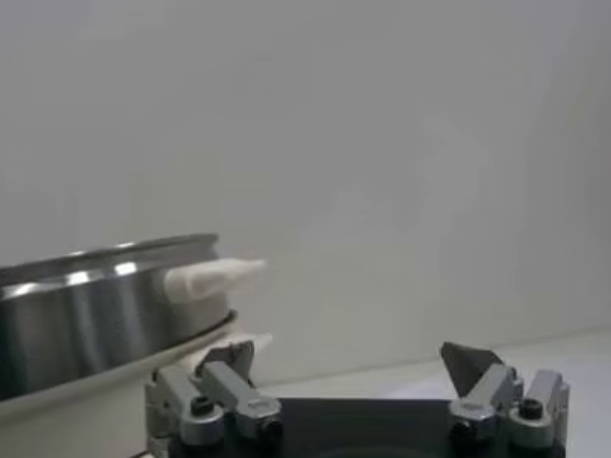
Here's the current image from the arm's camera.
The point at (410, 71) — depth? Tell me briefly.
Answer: Close to 650 millimetres.
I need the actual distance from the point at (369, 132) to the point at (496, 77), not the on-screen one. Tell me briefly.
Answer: roughly 179 millimetres
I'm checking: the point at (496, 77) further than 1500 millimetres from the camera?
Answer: no
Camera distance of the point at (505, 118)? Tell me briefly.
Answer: About 637 millimetres.
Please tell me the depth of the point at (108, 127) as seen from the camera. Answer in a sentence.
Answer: The point at (108, 127) sits about 662 millimetres away.
